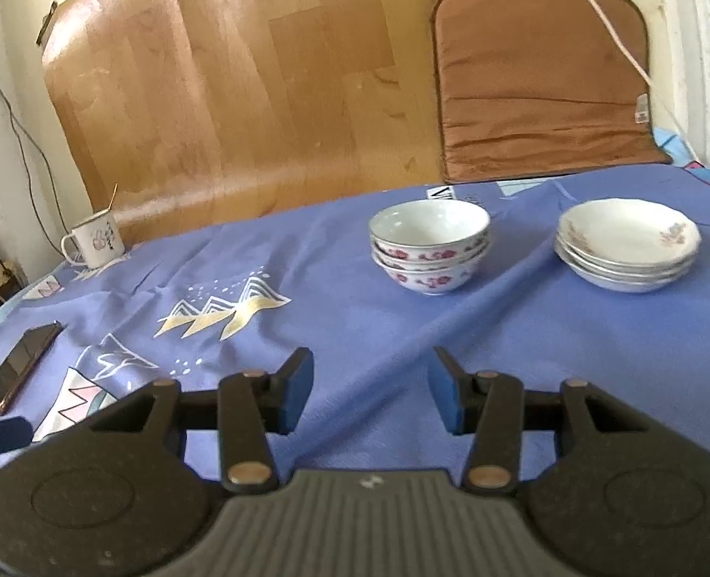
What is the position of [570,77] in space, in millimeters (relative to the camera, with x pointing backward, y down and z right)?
(-506, -324, 334)

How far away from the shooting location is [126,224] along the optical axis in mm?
722

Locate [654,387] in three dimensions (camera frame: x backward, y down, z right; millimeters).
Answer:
(-176, 59, 165)

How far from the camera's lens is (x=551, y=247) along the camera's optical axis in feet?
0.957

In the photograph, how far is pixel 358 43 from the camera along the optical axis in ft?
1.778

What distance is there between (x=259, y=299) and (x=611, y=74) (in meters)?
0.620

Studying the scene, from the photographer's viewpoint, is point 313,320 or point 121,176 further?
point 121,176

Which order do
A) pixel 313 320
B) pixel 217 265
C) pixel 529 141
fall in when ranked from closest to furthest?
1. pixel 313 320
2. pixel 217 265
3. pixel 529 141

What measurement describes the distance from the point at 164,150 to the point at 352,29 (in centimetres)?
40.1

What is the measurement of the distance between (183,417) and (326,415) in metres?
0.139

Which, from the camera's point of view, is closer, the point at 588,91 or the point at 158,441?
the point at 158,441

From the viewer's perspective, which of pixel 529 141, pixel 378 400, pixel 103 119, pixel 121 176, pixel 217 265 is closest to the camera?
pixel 378 400

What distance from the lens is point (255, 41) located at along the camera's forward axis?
0.552m

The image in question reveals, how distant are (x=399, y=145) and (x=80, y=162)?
66.0cm

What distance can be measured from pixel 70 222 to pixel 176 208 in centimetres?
33.0

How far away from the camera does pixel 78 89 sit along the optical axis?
1.957 feet

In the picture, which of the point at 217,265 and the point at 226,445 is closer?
the point at 226,445

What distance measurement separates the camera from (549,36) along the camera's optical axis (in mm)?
477

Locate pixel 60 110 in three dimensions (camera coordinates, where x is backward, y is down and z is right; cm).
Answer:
(-61.9, -35.2, -61.8)

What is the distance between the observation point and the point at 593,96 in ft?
1.688

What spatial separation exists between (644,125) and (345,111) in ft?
1.699

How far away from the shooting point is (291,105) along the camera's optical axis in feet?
1.989

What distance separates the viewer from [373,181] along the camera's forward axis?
25.26 inches
